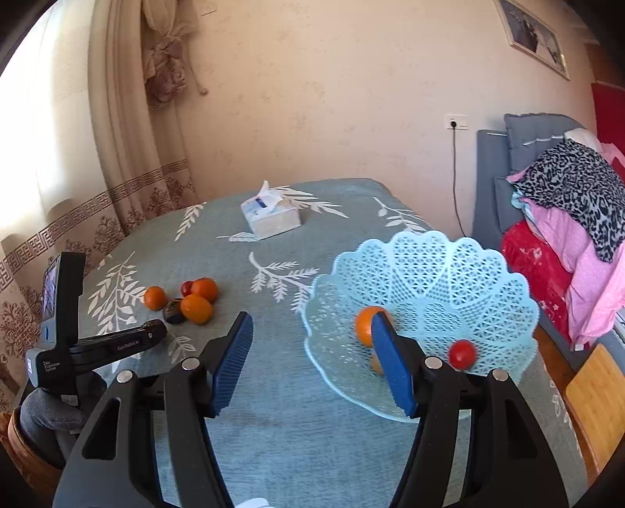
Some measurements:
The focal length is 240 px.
1. What's the distance from my viewpoint to point (458, 162)?
[1] 2534 mm
[2] 5468 mm
[3] 544 mm
[4] 1175 mm
4
2. Am I right that point (308, 69) is closer to the camera than point (206, 204), or not?
[1] Yes
[2] No
2
3. Report the point-to-point distance between point (320, 352) and point (308, 69).
[1] 611 mm
[2] 300 mm
[3] 1243 mm
[4] 2531 mm
3
4. What's the z-distance of point (320, 352) from the camera?
[1] 477 mm
[2] 292 mm
[3] 109 mm
[4] 178 mm
4
5. So how far is point (458, 162) from point (206, 204)?
[1] 757 mm
[2] 2514 mm
[3] 1380 mm
[4] 4581 mm
3
6. Please tell me the depth of point (125, 264) as seen from the camera.
[1] 792 mm
[2] 451 mm
2
7. Is point (381, 113) nearer to the point the photo was taken from than point (175, 346)?
[1] Yes
[2] No
2
